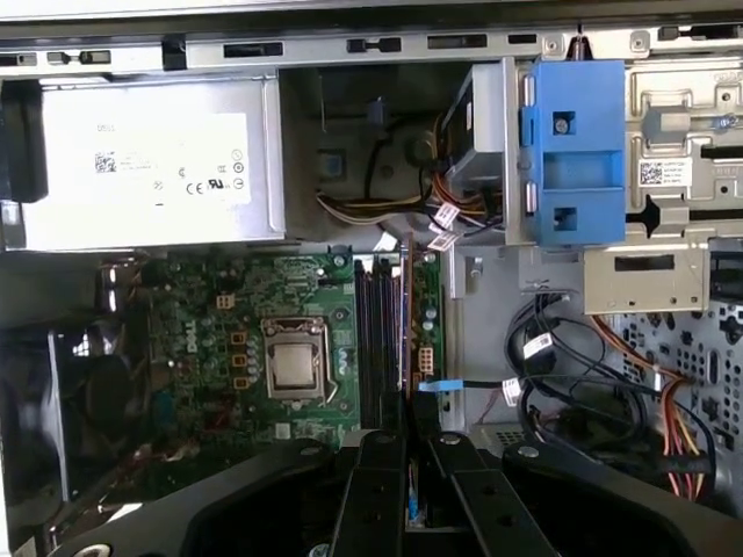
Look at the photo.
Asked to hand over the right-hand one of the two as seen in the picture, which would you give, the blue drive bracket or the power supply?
the blue drive bracket
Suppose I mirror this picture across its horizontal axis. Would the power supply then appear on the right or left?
left
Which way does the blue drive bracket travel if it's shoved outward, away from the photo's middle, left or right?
right
